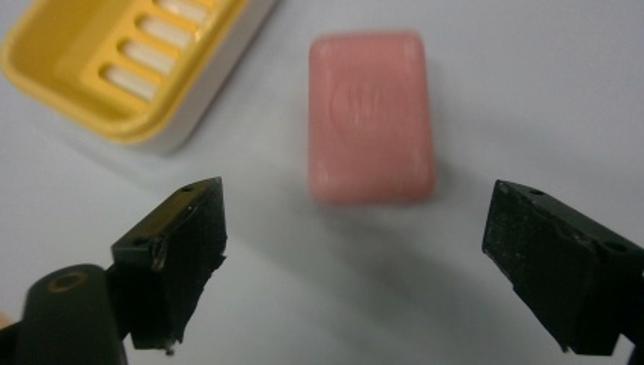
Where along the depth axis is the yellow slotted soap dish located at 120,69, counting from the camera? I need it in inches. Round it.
It's 7 in away.
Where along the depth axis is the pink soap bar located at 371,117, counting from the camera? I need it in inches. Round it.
It's 5 in away.
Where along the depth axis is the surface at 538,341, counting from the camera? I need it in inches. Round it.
It's 6 in away.
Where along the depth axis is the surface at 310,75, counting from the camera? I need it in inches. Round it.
It's 6 in away.
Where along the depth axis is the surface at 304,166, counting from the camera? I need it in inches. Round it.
It's 7 in away.
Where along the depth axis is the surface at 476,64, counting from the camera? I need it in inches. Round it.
It's 7 in away.
